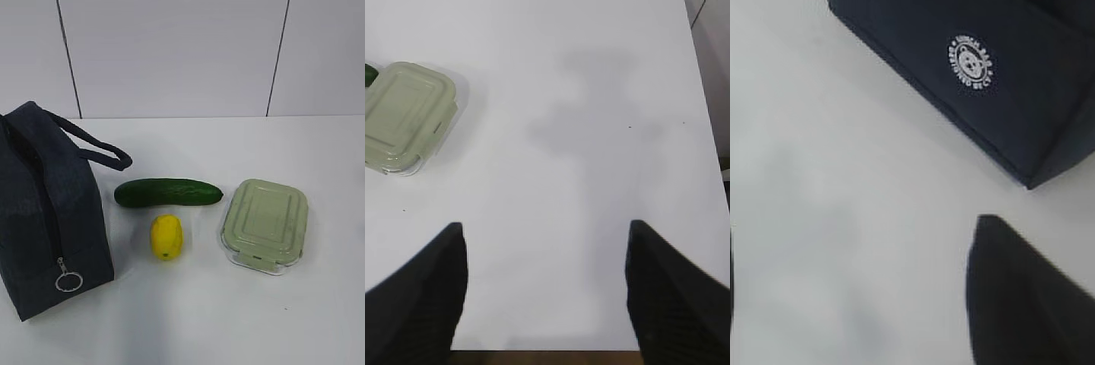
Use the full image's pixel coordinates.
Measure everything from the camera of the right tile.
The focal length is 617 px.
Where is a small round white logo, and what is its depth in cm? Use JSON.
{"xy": [973, 58], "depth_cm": 35.9}
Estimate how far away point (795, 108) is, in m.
0.428
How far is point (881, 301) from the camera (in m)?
0.344
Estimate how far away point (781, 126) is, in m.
0.418
